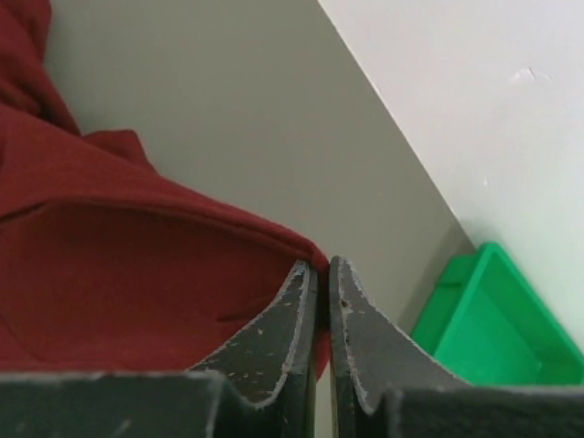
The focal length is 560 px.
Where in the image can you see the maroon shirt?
[98,258]

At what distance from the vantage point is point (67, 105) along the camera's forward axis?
42.8 cm

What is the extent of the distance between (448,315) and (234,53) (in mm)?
333

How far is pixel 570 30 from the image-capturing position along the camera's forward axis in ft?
1.38

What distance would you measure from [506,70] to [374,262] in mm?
231

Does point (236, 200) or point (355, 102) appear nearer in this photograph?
point (236, 200)

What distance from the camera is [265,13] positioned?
0.53 metres

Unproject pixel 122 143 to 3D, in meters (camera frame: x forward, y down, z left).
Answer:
(0.425, -0.057, 0.126)

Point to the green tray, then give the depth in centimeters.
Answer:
(498, 322), 67.6 centimeters

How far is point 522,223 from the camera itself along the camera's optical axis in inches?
23.42

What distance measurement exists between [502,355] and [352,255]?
0.866 feet

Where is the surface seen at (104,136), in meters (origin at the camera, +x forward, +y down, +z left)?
(0.423, -0.062, 0.139)

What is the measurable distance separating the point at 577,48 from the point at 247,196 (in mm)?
307

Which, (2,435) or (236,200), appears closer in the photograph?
(2,435)

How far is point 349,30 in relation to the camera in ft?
1.86

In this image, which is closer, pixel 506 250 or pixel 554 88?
pixel 554 88

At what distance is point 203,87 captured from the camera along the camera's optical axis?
491mm

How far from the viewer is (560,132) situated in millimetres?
489

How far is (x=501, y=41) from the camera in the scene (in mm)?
467
